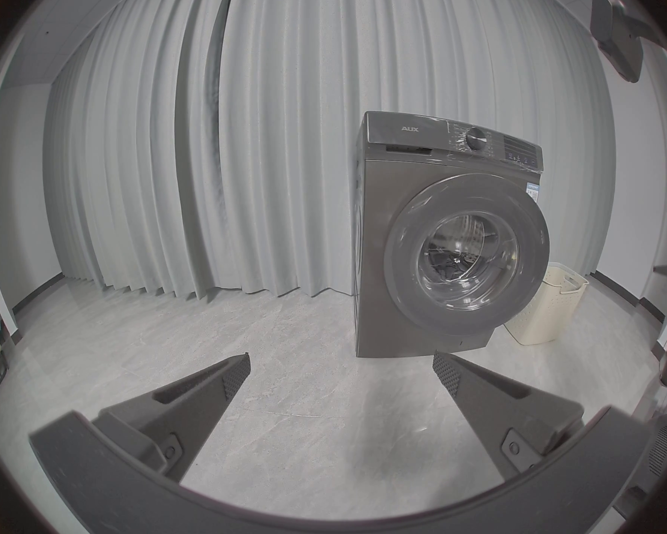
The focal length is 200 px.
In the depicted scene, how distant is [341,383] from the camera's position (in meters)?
0.665

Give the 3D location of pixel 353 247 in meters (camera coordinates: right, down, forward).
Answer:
(0.103, -0.101, 1.026)

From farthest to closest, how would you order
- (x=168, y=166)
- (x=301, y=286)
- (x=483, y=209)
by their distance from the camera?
(x=301, y=286), (x=168, y=166), (x=483, y=209)

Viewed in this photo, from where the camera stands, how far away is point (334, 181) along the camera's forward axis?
0.916m

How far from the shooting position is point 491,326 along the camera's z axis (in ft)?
1.668

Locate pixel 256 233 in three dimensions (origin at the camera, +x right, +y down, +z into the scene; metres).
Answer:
(-0.438, -0.184, 1.051)

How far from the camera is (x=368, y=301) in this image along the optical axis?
2.040 ft

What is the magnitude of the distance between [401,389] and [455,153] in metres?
0.776

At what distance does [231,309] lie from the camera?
3.504 ft

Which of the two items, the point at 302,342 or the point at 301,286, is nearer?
the point at 302,342

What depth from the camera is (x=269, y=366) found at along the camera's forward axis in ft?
2.399

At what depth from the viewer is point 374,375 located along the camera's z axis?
2.265ft

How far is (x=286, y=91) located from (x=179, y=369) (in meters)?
1.379

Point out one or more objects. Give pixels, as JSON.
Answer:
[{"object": "machine", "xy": [447, 233]}]

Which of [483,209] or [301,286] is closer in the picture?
[483,209]

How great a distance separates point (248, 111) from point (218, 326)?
1133 mm

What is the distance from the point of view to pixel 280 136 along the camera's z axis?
2.789 ft

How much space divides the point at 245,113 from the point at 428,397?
149.2cm
